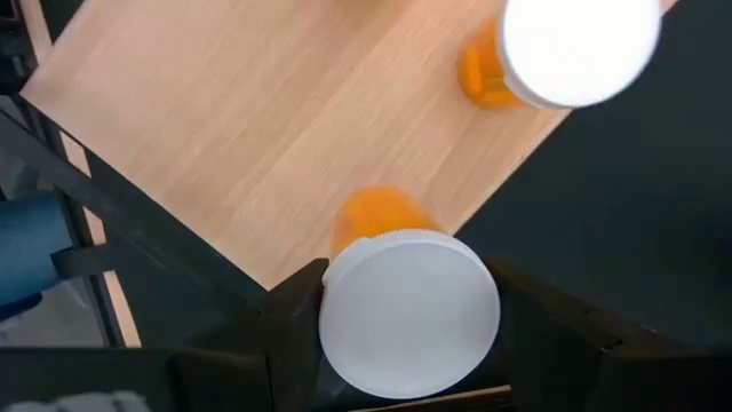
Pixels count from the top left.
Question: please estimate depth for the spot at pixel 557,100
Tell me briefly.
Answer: 10.9 cm or so.

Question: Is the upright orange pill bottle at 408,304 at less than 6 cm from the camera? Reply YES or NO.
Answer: NO

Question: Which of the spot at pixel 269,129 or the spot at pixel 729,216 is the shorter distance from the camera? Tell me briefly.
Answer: Pretty sure it's the spot at pixel 269,129.

